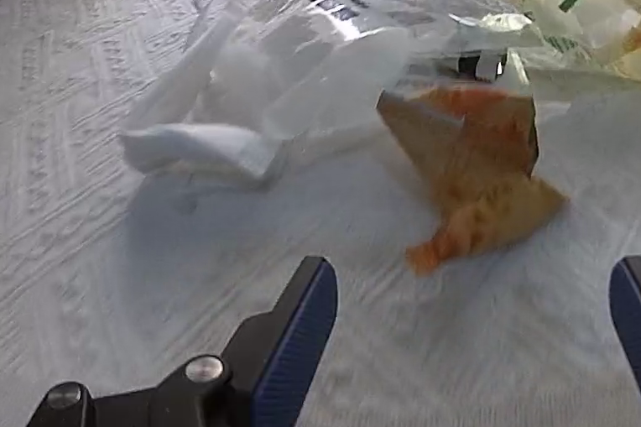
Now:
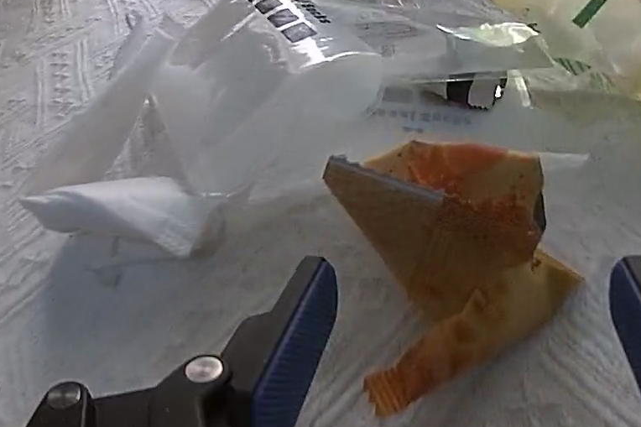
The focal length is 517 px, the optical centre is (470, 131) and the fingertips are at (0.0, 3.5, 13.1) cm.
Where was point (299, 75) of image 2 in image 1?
[347, 46]
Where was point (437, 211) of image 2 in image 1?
[458, 132]
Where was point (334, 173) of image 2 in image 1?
[385, 103]
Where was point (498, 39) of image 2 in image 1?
[499, 27]
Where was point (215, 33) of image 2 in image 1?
[268, 17]
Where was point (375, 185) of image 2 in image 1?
[414, 112]
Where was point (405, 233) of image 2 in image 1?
[435, 149]
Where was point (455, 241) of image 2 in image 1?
[471, 155]
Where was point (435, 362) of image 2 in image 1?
[459, 236]
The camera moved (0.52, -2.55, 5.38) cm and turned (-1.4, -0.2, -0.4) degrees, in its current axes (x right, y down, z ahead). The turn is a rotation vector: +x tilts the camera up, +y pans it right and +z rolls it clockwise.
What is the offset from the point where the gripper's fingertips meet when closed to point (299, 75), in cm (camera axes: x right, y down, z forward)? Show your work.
Match in image 1: (347, 46)
Lens distortion: small
With the camera's turn undone = (347, 46) rotated by (1.4, 0.2, 0.4) degrees = (349, 32)
Parallax in x = 349 - 299 = 50 px
Pixels from centre = 349 - 470 = -121 px
Depth = (focal length × move right - pixels from centre × move ahead) / parallax = (517 × 0.52 - (-121) × 5.38) / 50 = (268.84 - (-650.98)) / 50 = 919.82 / 50 = 18.4 cm
Right of the camera ≈ -6.3 cm
Down from the camera ≈ -2.1 cm
From the fingertips = (right, down, depth) - fingertips = (-6.3, -2.1, 18.4) - (0.0, 3.5, 13.1) = (-6.3, -5.6, 5.3) cm
Between the fingers? no
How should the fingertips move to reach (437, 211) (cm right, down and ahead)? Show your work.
Match in image 1: (458, 132)
Lens distortion: small
With the camera's turn undone = (458, 132) rotated by (1.4, 0.2, 0.4) degrees = (460, 119)
Parallax in y = 119 - 211 = -92 px
Pixels from centre = 119 - 131 = -12 px
Depth = (focal length × move down - pixels from centre × move ahead) / parallax = (517 × (-2.55) - (-12) × 5.38) / (-92) = (-1318.35 - (-64.56)) / (-92) = -1253.79 / (-92) = 13.6 cm
Right of the camera = (x - centre x) × depth / focal length = (437 - 470) × 13.6 / 517 = -0.9 cm
Down from the camera = (y - centre y) × depth / focal length = (211 - 131) × 13.6 / 517 = 2.1 cm
From the fingertips = (right, down, depth) - fingertips = (-0.9, 2.1, 13.6) - (0.0, 3.5, 13.1) = (-0.9, -1.4, 0.5) cm
Between the fingers? maybe
